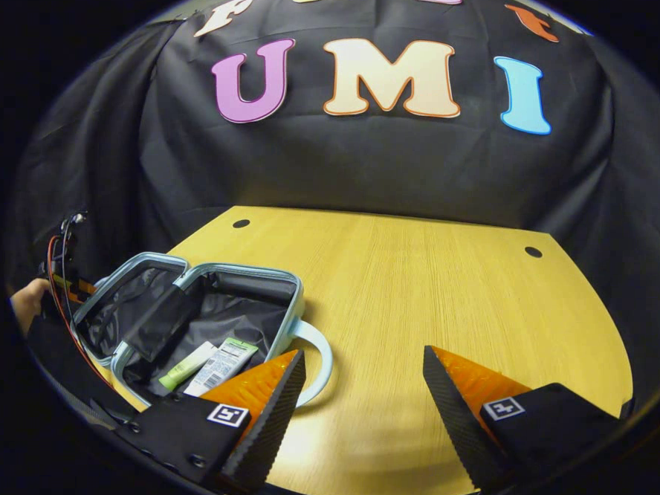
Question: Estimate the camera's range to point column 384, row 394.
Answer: 10.0 inches

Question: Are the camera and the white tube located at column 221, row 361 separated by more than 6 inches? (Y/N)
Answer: Y

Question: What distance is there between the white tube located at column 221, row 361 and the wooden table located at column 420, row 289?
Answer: 14.6 inches

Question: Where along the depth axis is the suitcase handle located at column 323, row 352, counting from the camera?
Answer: 10.7 inches

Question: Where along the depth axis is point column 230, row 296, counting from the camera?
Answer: 16.1 inches

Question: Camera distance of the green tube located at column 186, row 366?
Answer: 10.4 inches

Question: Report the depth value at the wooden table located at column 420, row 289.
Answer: 16.6 inches

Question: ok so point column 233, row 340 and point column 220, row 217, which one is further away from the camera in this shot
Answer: point column 220, row 217

